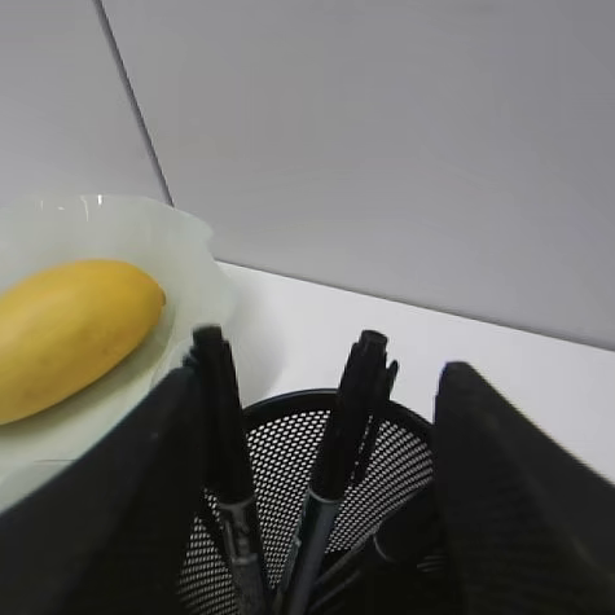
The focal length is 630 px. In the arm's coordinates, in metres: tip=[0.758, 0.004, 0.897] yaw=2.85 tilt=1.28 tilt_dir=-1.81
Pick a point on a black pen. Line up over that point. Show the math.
Black pen: at (351, 430)
Spot straight below the gripper: (362, 588)
Offset right in the picture ≈ 0.003 m
Offset up in the picture ≈ 0.023 m
Picture right, in the arm's axes = (cos(yaw), sin(yaw)) = (cos(2.85), sin(2.85)) = (-0.958, 0.287)
Picture up, in the arm's axes = (-sin(yaw), cos(yaw)) = (-0.287, -0.958)
Move = offset right × picture right + offset up × picture up = 0.003 × (-0.958, 0.287) + 0.023 × (-0.287, -0.958) = (-0.009, -0.021) m
Goal = tip + move = (0.758, 0.004) + (-0.009, -0.021) = (0.749, -0.017) m
Distance to move = √((-0.009)² + (-0.021)²) = 0.023 m
Lined up before the move (within 0.02 m)? 0.023 ≥ 0.02, so no
